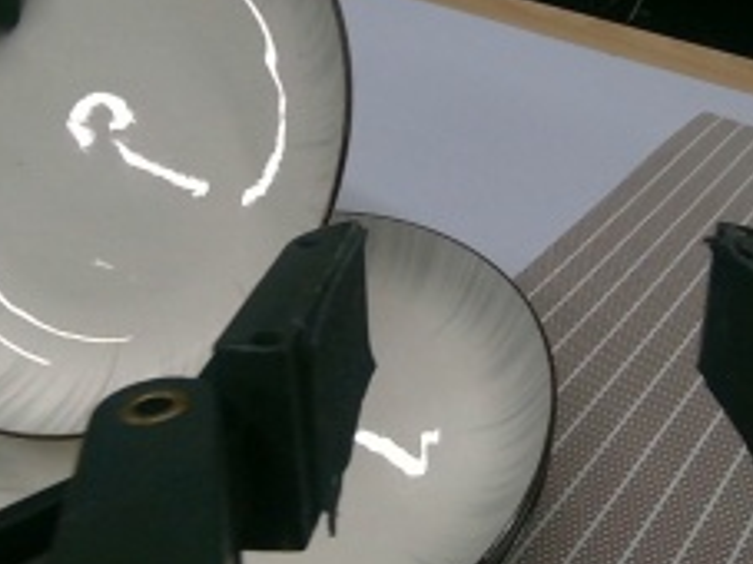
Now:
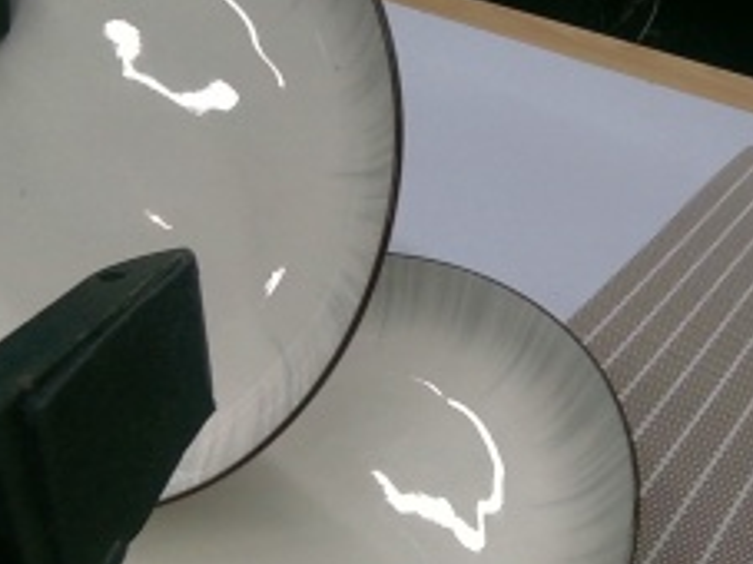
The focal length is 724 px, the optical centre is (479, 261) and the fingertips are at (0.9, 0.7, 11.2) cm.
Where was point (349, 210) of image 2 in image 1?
[309, 173]
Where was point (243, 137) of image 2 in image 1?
[222, 114]
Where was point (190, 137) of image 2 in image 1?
[176, 113]
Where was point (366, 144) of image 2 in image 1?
[322, 118]
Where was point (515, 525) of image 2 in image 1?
[452, 447]
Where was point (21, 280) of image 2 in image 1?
[19, 242]
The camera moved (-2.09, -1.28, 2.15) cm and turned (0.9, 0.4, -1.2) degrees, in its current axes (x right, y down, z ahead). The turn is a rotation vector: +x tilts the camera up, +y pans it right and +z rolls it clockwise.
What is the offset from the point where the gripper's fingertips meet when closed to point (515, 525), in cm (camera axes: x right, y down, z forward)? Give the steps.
In image 1: (452, 447)
Lens distortion: small
With the camera's turn undone = (452, 447) rotated by (-0.9, -0.4, 1.2) degrees = (443, 459)
Parallax in x = 443 − 515 = -72 px
Pixels from centre = 443 − 479 = -36 px
Depth = (focal length × move right − pixels from centre × move ahead) / parallax = (724 × (-2.09) − (-36) × 2.15) / (-72) = (-1513.16 − (-77.4)) / (-72) = -1435.76 / (-72) = 19.9 cm
Right of the camera = (x − centre x) × depth / focal length = (515 − 479) × 19.9 / 724 = 1.0 cm
Down from the camera = (y − centre y) × depth / focal length = (525 − 261) × 19.9 / 724 = 7.3 cm
From the fingertips = (right, down, depth) − fingertips = (1.0, 7.3, 19.9) − (0.9, 0.7, 11.2) = (0.1, 6.6, 8.7) cm
Between the fingers? no
